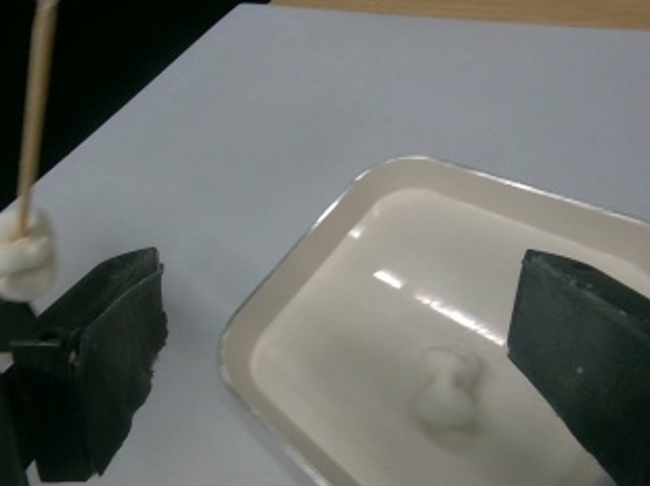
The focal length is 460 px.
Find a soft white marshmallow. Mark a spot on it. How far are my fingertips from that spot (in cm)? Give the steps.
Where the fingertips would meet: at (326, 277), depth ≈ 11.2 cm
Soft white marshmallow: at (17, 260), depth ≈ 12.5 cm
Ahead = object depth − fingertip depth = 12.5 − 11.2 = 1.3 cm
Right of the fingertips ≈ -8.4 cm
Down from the fingertips ≈ -0.4 cm
Total distance = √(ahead² + right² + down²) = √(1.3² + (-8.4)² + (-0.4)²) = 8.5 cm
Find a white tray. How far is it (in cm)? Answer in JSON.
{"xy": [391, 288], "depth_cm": 21.7}
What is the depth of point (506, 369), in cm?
17.6
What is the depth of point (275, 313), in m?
0.231
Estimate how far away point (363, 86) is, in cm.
32.4
